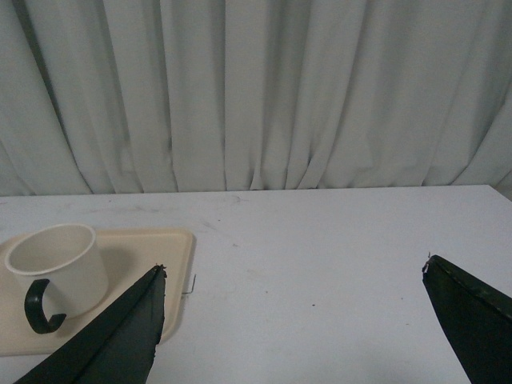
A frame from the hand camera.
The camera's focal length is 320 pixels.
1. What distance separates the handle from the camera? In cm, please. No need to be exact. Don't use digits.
Thirty-two centimetres.
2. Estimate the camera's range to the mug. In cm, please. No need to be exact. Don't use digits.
Thirty-five centimetres.
